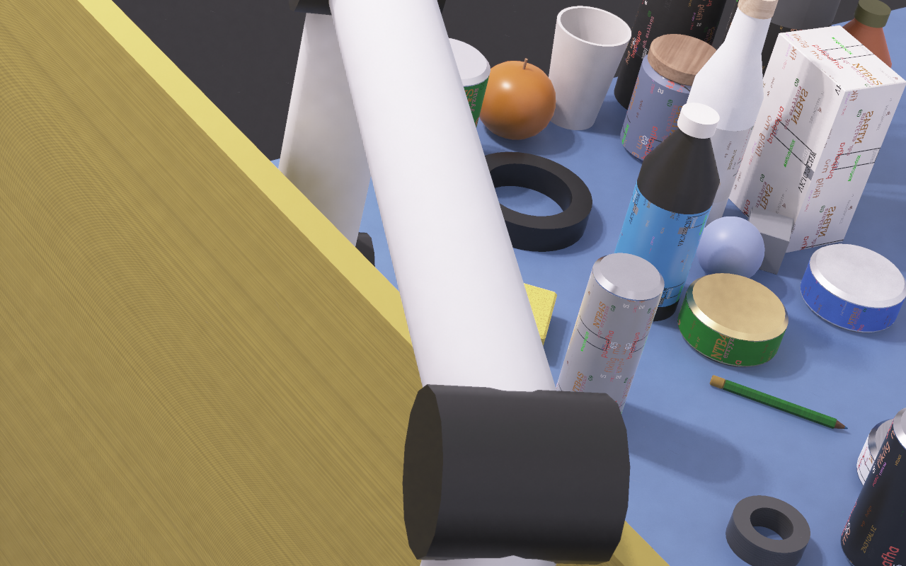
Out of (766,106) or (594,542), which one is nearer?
(594,542)

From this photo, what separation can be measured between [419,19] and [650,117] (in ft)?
2.548

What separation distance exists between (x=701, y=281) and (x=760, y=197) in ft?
0.551

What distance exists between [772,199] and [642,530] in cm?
42.7

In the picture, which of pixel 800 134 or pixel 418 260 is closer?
pixel 418 260

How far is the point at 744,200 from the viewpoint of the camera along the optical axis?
169.6 centimetres

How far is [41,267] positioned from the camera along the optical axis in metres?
1.304

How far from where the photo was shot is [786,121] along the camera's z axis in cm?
163.1

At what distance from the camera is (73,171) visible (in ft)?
4.028

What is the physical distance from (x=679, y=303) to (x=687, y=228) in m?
0.102

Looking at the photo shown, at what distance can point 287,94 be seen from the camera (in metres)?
2.956

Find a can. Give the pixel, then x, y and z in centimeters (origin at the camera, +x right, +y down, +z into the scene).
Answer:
[611,327], at (11.4, 3.2, 135.9)

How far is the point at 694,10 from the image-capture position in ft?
5.664

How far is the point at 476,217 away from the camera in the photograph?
856mm

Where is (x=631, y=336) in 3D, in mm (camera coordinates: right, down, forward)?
(128, 38, 1365)

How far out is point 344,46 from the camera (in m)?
0.964

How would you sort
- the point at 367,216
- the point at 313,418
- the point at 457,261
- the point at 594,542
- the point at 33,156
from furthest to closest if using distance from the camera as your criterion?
1. the point at 367,216
2. the point at 33,156
3. the point at 313,418
4. the point at 457,261
5. the point at 594,542

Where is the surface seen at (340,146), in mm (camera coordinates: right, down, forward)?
(-64, -78, 1077)
